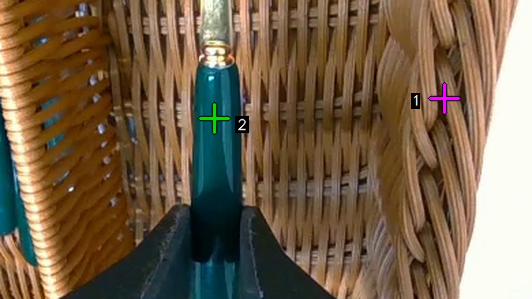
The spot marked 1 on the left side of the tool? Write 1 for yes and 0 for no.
0
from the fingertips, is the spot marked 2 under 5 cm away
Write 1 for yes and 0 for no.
1
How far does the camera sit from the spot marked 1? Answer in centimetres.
10.7 cm.
